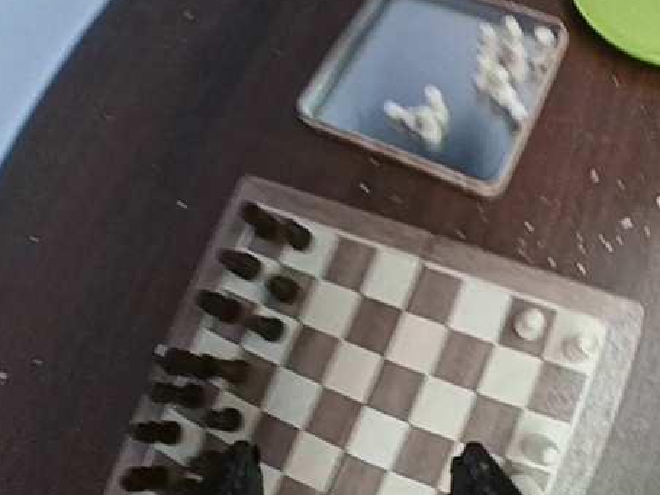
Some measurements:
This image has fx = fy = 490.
Q: How much more must the gripper move forward for its fingers to be level with the small pawn located at (269, 328)? I need it in centimetres.
A: 17.3 centimeters
Q: gripper has to go right for the small pawn located at (269, 328)?
A: no
Q: Which vertical way does the arm shift, in its camera's picture, to aim straight at the tray located at (411, 38)?
A: up
Q: Fingertips to the board located at (401, 362): how far? I need it in centimetres.
A: 19.1 centimeters
Q: Right or left: which way to slide the gripper toward the tray located at (411, 38)?
A: right
